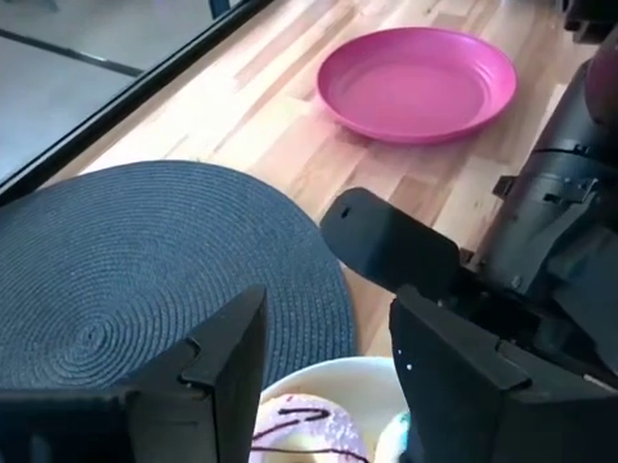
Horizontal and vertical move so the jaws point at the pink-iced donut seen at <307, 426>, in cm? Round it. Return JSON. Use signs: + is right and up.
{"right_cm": 0, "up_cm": -12}
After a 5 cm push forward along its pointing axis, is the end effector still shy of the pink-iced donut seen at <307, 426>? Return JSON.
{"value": true}
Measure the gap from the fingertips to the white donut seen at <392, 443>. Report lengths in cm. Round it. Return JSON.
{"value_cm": 16}
